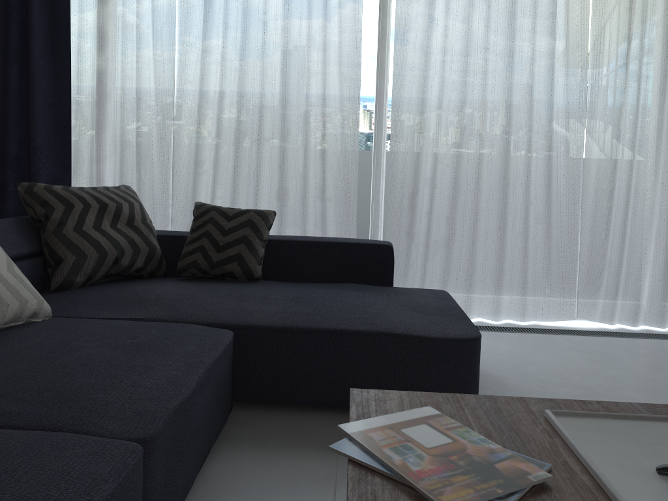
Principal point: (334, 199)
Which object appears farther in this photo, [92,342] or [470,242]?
[470,242]

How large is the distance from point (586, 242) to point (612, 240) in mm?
160

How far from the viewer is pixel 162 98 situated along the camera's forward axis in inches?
136

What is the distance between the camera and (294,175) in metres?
3.46

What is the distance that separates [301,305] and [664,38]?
2604 mm

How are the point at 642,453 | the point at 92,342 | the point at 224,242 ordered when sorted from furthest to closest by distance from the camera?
the point at 224,242 > the point at 92,342 > the point at 642,453

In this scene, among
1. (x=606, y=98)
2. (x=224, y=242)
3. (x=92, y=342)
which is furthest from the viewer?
(x=606, y=98)

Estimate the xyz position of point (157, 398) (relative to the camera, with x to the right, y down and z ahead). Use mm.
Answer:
(-399, 451, 1301)

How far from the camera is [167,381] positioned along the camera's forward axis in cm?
141

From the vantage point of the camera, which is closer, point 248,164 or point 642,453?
point 642,453

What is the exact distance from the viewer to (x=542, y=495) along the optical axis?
0.88m

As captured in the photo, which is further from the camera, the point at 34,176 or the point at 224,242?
the point at 34,176

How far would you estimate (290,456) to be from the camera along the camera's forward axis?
5.46 feet

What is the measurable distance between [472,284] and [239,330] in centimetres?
178

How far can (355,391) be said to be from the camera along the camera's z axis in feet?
4.19

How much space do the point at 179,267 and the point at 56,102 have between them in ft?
5.00

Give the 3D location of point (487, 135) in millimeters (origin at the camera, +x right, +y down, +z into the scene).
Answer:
(894, -371, 3353)

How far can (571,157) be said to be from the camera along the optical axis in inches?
130

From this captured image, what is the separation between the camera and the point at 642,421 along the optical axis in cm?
116

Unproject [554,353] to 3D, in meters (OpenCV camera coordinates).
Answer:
(1.07, 0.75, 2.78)

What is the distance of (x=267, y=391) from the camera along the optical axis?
1.96 metres

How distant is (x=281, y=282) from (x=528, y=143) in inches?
65.8

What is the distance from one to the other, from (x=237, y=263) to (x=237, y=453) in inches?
40.6
